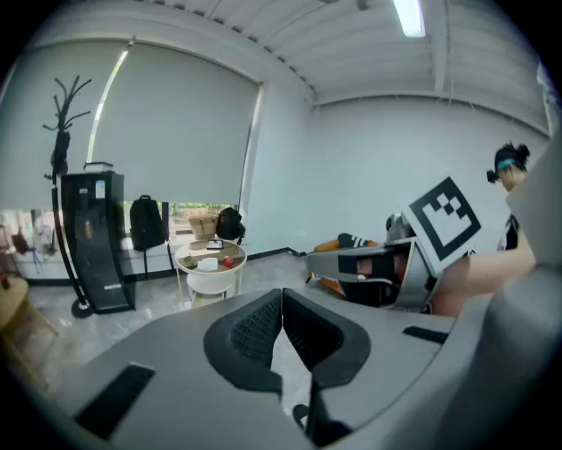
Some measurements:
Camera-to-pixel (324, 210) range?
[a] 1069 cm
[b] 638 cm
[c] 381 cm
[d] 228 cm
[d] 228 cm
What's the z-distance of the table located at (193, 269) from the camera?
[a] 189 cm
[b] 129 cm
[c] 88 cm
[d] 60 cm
[c] 88 cm
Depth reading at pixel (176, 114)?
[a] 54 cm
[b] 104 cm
[b] 104 cm
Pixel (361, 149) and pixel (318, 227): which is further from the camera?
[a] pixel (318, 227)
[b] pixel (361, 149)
[a] pixel (318, 227)
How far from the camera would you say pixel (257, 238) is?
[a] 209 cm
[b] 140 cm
[a] 209 cm
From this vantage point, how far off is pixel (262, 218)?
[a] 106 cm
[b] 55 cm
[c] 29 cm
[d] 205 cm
[d] 205 cm
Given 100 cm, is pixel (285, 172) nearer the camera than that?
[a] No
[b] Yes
[a] No
